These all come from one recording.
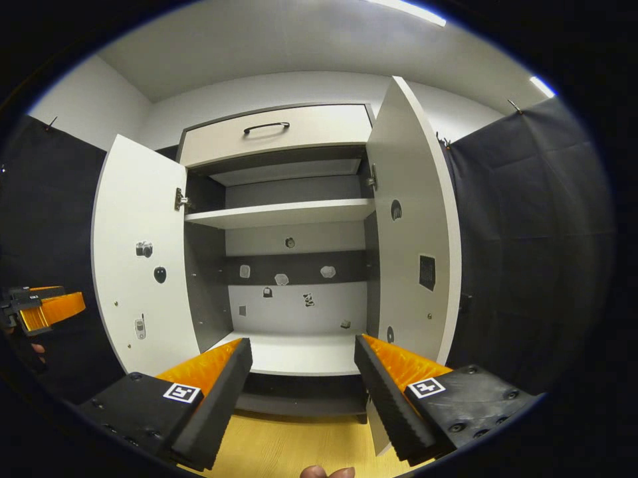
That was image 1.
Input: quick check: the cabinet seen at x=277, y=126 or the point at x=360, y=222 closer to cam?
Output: cabinet seen at x=277, y=126
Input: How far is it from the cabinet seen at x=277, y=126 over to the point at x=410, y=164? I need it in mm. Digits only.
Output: 319
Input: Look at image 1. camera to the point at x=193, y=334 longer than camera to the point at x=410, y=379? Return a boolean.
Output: true
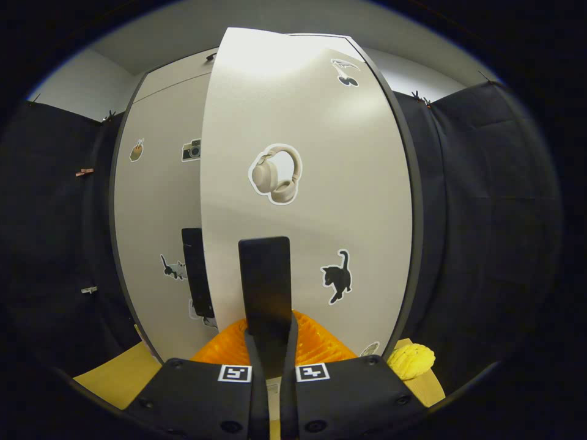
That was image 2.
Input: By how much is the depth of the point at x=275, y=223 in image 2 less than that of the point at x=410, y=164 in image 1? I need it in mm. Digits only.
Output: 81
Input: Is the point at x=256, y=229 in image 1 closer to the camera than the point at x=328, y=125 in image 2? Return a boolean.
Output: false
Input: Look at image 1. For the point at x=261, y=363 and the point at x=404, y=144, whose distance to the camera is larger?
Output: point at x=261, y=363
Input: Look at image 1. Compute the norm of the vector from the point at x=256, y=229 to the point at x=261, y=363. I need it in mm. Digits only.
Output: 478
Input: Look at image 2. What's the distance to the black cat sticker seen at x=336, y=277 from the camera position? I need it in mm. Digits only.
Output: 144
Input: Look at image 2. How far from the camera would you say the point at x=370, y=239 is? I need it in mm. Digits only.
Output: 152
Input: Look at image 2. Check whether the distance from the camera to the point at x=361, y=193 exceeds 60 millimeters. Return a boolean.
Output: true
